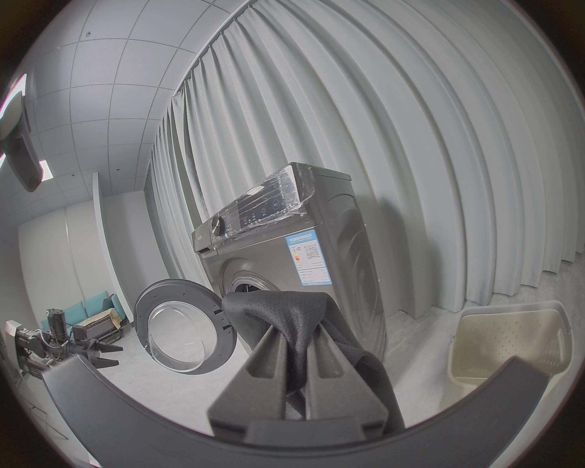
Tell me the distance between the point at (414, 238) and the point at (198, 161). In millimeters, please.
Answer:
approximately 1789 mm
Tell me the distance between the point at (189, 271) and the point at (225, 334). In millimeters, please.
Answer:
approximately 1670 mm
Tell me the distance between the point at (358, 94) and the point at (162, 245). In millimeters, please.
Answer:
approximately 3964 mm
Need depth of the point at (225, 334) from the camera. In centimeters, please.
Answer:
approximately 55.5 cm
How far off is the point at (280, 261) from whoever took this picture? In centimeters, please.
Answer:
approximately 34.8 cm
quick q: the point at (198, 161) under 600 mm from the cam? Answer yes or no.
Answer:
no
